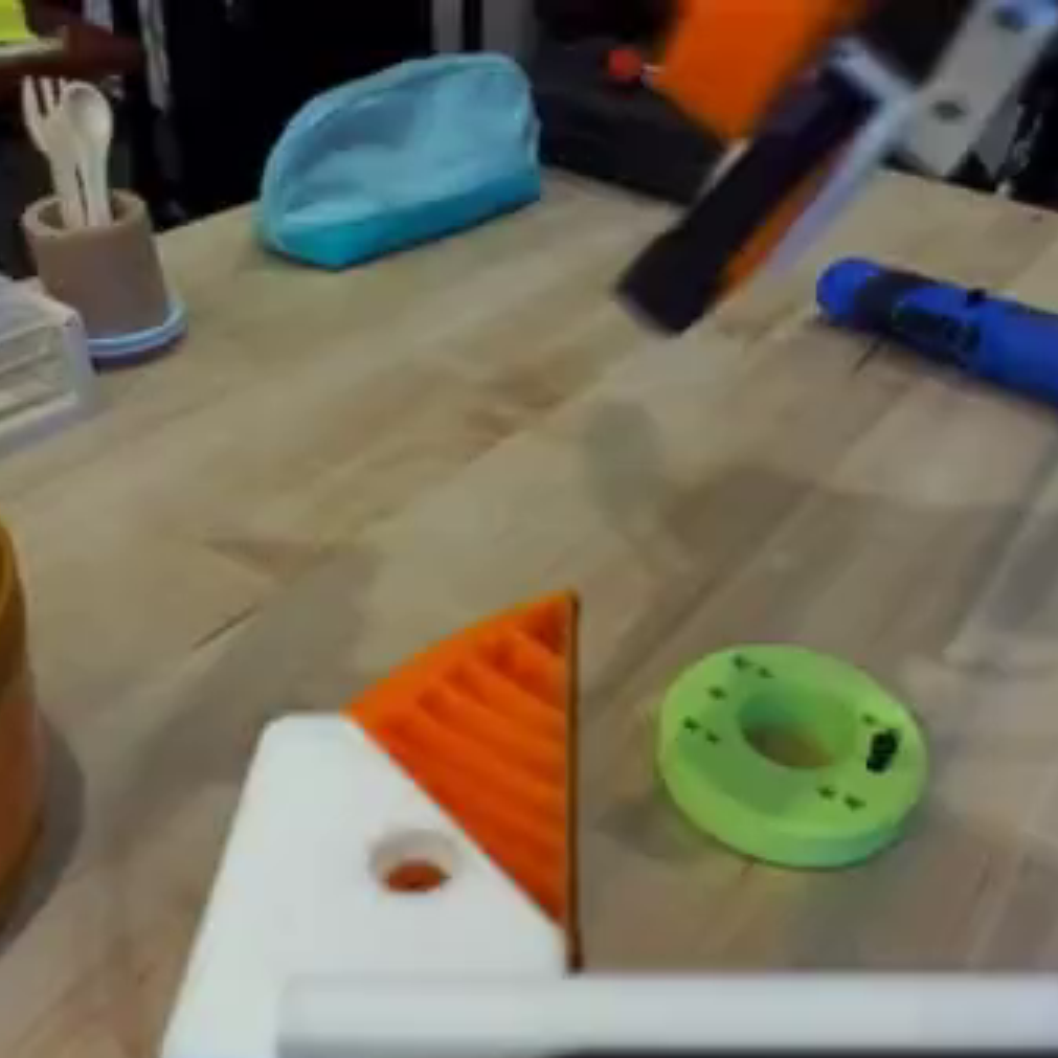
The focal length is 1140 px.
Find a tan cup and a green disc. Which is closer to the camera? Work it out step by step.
Tan cup: at (95, 262), depth ~ 55.4 cm
Green disc: at (805, 811), depth ~ 35.5 cm
Compare the depths: 35.5 < 55.4
Closer: green disc
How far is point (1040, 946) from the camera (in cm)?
34.4
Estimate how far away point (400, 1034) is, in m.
0.130
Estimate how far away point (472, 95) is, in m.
0.741
